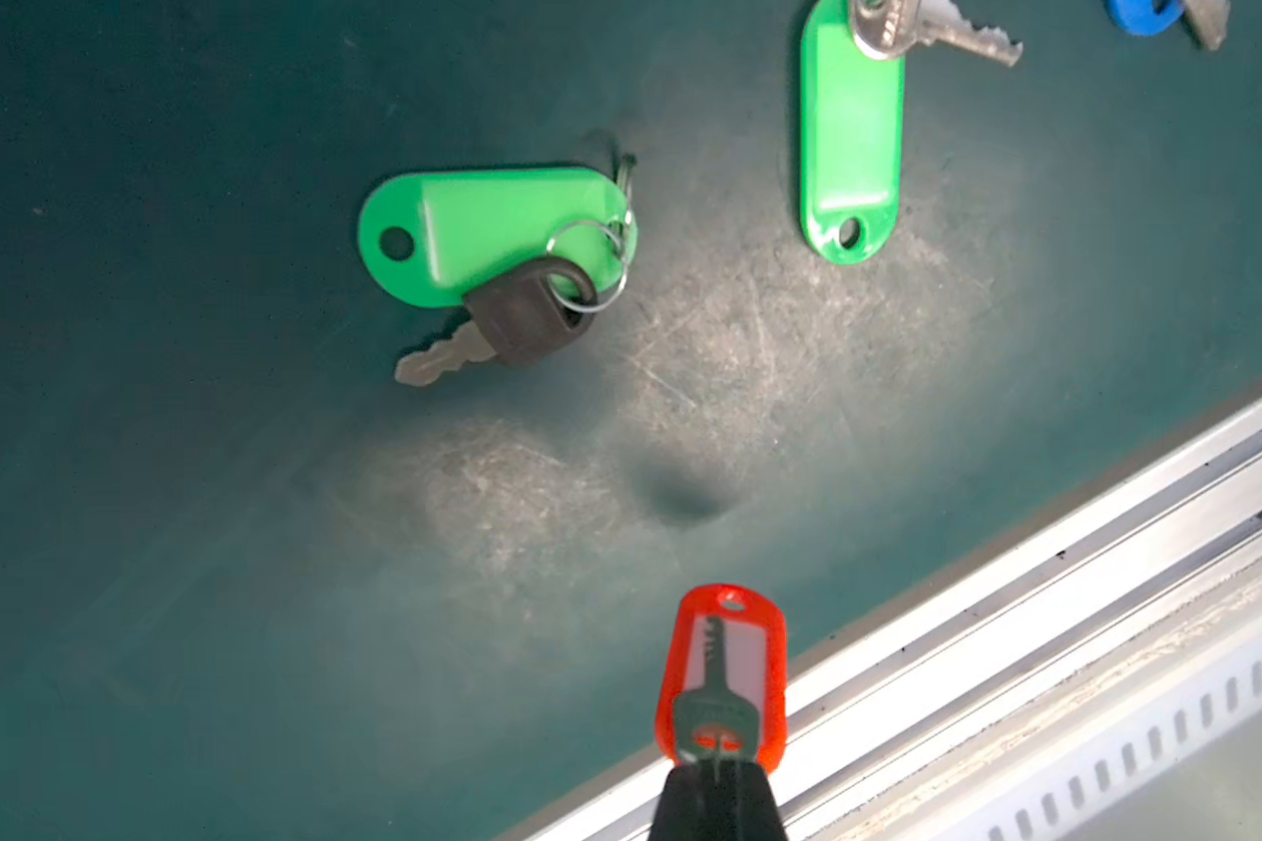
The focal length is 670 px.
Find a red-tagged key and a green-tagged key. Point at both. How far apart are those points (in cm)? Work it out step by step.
Red-tagged key: at (720, 709), depth ≈ 10.3 cm
Green-tagged key: at (445, 229), depth ≈ 12.0 cm
Offset in the image plane ≈ 8.8 cm
Depth offset = 12.0 - 10.3 = 1.7 cm
Distance = √(offset in the image plane² + depth offset²) = √(8.8² + 1.7²) = 9.0 cm
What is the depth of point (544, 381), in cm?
13.9
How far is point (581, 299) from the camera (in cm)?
12.9
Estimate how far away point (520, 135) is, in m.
0.12
